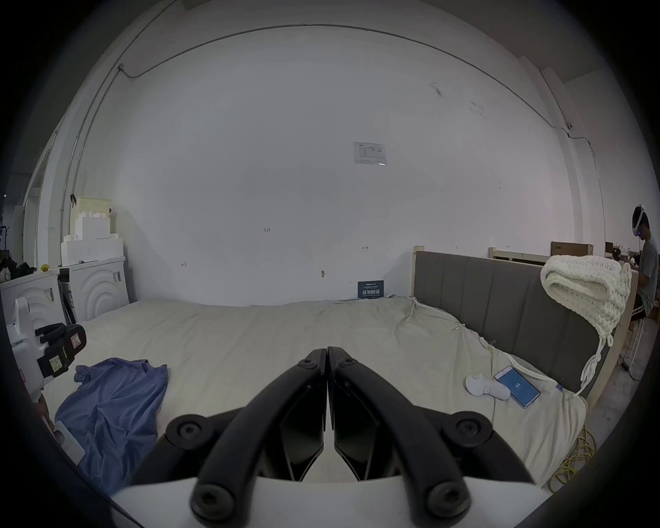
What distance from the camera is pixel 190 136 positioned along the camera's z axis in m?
1.012

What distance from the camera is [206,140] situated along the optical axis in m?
1.035

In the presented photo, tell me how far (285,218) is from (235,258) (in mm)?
411

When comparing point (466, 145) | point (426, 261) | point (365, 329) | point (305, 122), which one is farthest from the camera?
point (466, 145)

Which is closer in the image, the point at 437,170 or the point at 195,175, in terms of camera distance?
the point at 195,175

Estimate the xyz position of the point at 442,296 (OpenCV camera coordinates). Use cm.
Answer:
(54.5, 15.3, 84.1)

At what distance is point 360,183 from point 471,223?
37.85 inches

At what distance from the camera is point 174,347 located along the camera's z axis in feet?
1.788

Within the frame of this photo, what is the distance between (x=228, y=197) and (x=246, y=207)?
14.6 centimetres

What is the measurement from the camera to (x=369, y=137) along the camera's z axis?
1.144 meters

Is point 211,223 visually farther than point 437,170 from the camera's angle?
No

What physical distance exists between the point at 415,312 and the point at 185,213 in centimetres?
155.5

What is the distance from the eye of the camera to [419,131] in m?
1.162

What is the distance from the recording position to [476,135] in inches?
47.06

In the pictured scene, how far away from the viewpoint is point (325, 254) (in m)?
1.208

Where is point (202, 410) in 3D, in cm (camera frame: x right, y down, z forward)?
(-30.3, 34.6, 30.8)

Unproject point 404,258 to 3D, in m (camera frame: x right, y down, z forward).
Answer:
(0.500, -0.039, 1.258)

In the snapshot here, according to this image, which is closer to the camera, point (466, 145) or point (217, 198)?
point (217, 198)

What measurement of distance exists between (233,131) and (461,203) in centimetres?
176.9

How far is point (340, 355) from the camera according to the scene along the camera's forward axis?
9.2cm

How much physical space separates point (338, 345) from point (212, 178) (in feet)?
4.153

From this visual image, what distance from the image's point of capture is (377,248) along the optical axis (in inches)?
48.59

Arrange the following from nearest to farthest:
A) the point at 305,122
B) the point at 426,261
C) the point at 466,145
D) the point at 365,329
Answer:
the point at 365,329
the point at 426,261
the point at 305,122
the point at 466,145
